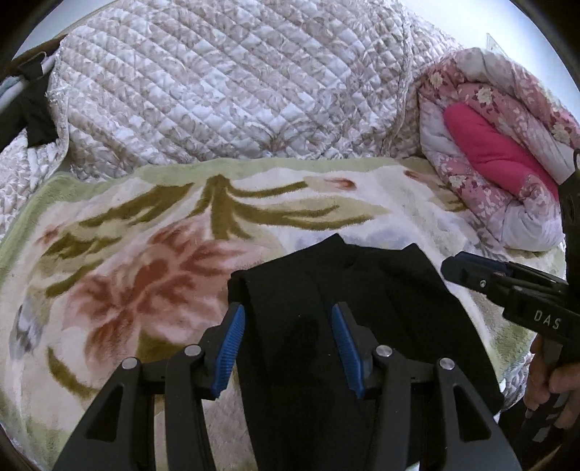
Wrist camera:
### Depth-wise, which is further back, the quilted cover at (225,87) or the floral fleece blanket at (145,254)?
The quilted cover

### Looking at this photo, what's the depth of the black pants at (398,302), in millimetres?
157 mm

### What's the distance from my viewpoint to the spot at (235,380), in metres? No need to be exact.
0.14 m

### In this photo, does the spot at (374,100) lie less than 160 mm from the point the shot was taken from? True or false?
False

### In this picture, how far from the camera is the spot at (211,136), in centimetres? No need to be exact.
36 cm

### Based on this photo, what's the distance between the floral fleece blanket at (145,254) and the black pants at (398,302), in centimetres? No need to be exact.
26 cm

